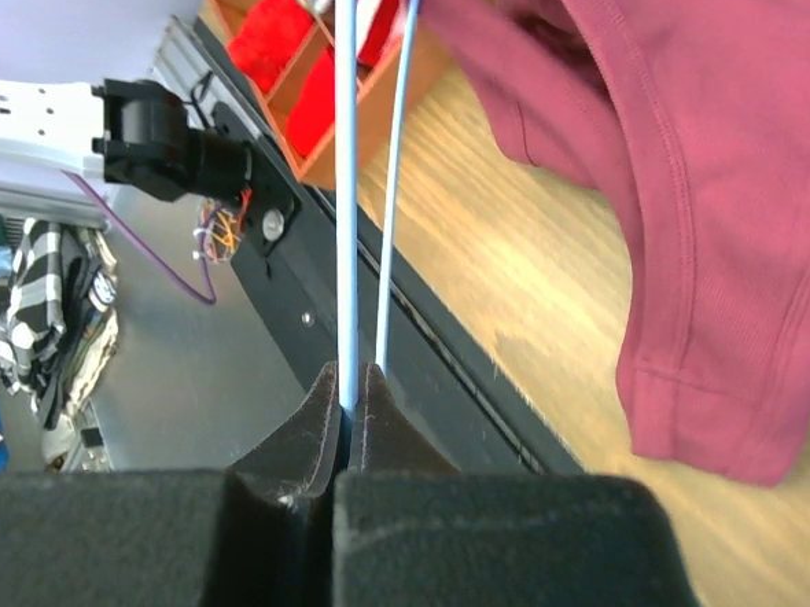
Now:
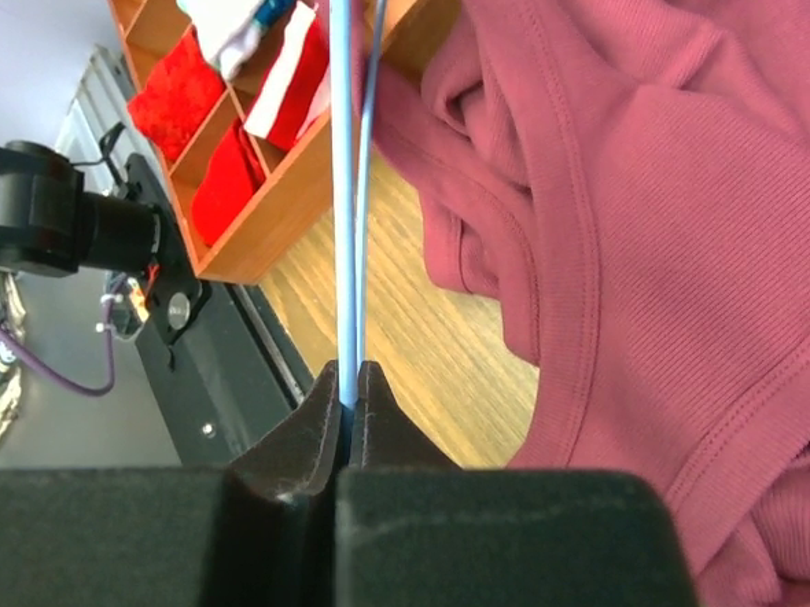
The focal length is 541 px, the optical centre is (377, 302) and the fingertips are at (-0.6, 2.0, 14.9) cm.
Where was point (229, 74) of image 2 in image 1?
[322, 9]
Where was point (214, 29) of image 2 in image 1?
out of view
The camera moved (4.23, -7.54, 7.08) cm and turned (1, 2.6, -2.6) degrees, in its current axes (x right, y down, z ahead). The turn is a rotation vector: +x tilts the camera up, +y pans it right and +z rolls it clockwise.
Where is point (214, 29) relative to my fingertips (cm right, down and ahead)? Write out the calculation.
Match in image 1: out of view, so can't triangulate
Depth ≈ 30.8 cm
Right of the camera ≈ -9.4 cm
Down from the camera ≈ -15.7 cm
From the fingertips = (right, down, depth) − fingertips = (-9.4, -15.7, 30.8) − (-0.6, 2.0, 14.9) = (-8.8, -17.7, 15.9) cm
Is that point where the fingertips would close? no
